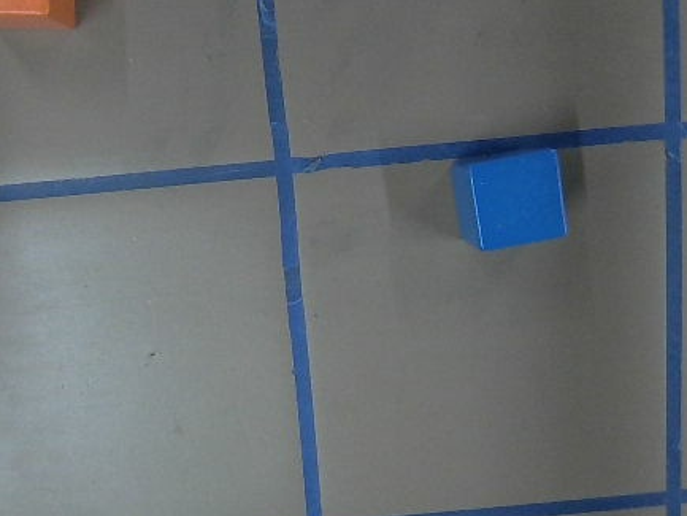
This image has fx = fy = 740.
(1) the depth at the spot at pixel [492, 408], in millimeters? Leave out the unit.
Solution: 480
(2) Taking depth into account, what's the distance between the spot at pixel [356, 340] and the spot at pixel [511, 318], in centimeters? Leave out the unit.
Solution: 9.9
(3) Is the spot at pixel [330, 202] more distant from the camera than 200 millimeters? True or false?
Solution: True.
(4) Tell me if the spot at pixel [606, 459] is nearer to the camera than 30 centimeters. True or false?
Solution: False.
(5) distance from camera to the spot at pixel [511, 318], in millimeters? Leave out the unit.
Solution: 472
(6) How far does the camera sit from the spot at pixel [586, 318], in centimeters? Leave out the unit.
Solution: 47.5
